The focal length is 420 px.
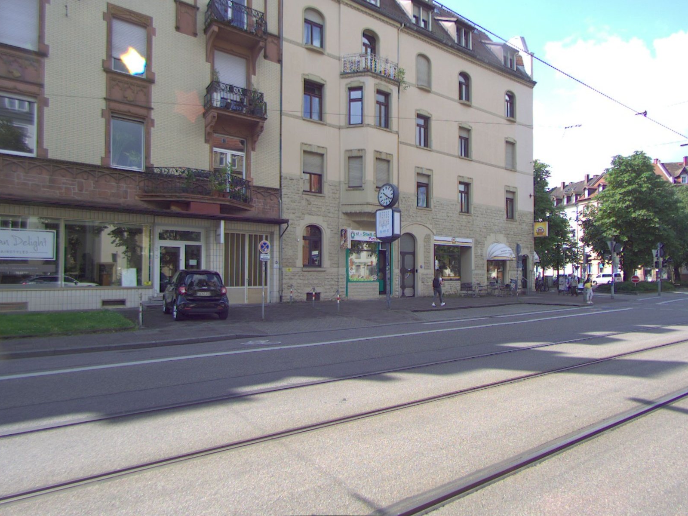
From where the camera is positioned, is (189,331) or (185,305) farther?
(185,305)

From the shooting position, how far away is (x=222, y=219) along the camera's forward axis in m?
18.0

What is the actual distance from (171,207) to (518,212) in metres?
24.5

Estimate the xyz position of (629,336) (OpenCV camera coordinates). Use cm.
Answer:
(663, 176, 997)

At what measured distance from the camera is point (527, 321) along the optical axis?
13.7 metres

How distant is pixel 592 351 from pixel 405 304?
10763 millimetres

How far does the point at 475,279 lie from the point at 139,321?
21.2 meters

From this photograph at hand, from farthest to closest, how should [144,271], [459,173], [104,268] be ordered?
[459,173] → [104,268] → [144,271]

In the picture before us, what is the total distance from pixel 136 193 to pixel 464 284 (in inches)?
772

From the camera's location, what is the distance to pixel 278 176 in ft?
64.8

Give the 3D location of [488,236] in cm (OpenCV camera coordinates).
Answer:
(980, -142, 2902)

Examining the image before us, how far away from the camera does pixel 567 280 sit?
30.8 m

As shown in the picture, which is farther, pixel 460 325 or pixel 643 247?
pixel 643 247

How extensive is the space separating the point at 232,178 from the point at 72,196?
5.88 metres

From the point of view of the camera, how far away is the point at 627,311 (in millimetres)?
17621

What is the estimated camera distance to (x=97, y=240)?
65.8 ft

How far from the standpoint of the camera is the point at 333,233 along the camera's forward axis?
70.2ft

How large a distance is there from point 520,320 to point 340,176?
11.2 m

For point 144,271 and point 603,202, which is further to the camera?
point 603,202

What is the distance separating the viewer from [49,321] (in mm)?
10344

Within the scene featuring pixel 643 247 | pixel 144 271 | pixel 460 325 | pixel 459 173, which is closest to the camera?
pixel 460 325

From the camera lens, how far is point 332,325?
1315 centimetres

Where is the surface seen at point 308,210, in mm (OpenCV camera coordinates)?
(-1715, -2207, 20516)
